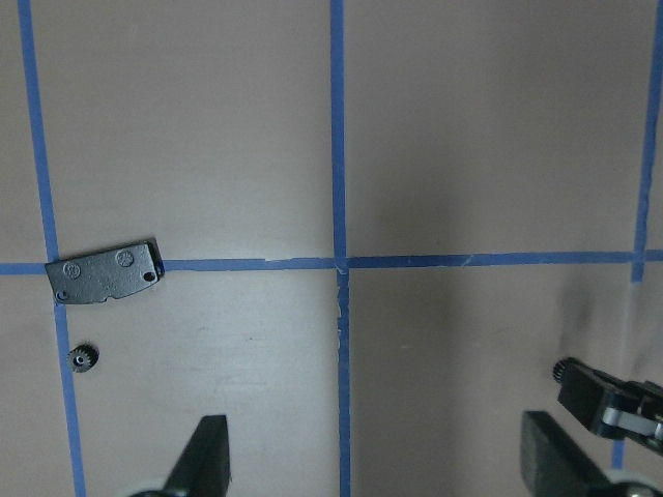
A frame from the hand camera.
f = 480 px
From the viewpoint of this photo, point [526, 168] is 0.382 m away.
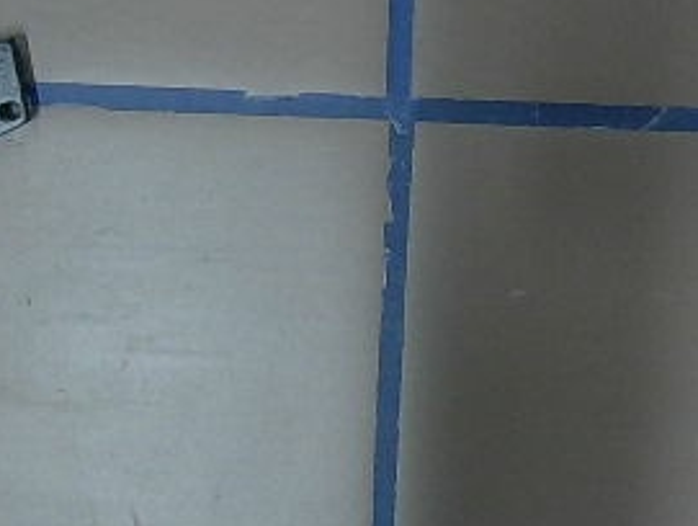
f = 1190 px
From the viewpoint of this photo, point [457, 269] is 0.496 m away.
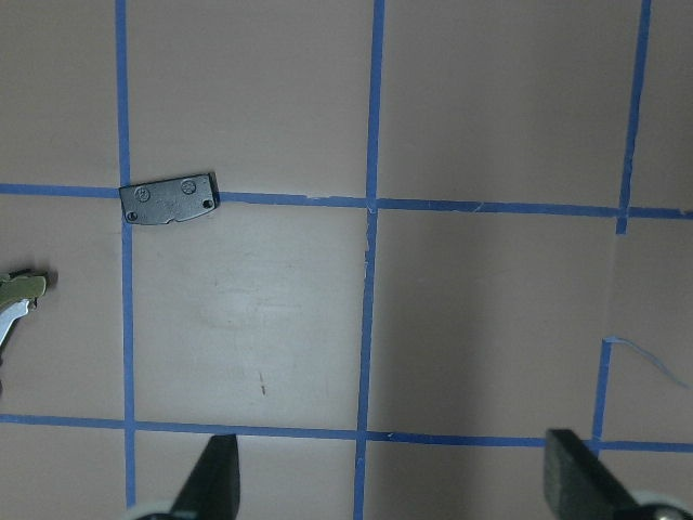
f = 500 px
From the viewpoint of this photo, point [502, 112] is 0.474 m away.
